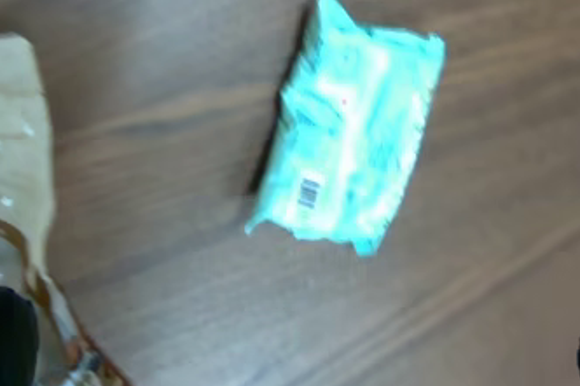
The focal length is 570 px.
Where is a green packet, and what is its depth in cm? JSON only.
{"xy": [357, 95], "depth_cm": 29.1}
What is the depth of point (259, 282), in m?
0.319
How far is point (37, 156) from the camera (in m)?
0.248
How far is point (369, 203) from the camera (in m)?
0.300
